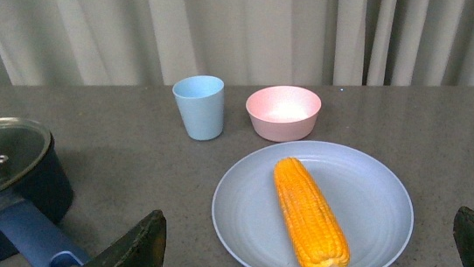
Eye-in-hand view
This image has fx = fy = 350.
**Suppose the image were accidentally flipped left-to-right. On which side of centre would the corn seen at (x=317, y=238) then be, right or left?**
left

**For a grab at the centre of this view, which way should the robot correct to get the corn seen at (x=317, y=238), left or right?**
right

